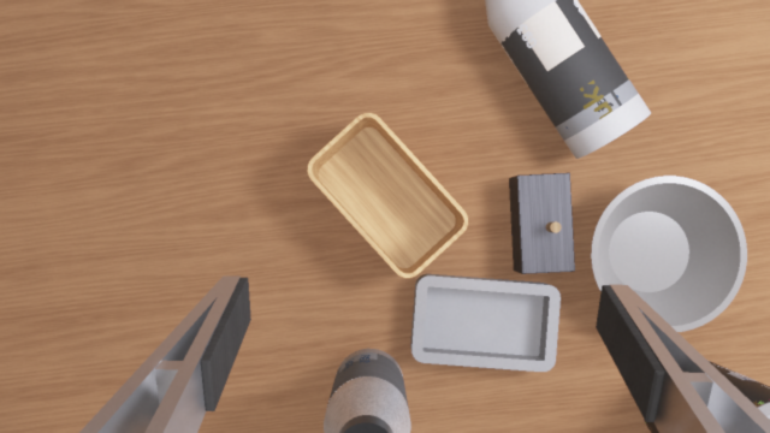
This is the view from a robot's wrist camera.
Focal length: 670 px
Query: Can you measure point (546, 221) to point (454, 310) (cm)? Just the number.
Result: 8.9
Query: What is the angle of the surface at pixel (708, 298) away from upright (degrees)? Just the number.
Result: 29
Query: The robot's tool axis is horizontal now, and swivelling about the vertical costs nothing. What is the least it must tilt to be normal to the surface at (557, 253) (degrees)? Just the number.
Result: 90
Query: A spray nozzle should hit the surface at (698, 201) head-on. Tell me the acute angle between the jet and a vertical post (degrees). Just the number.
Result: 61
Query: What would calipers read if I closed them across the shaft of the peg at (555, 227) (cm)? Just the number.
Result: 0.7
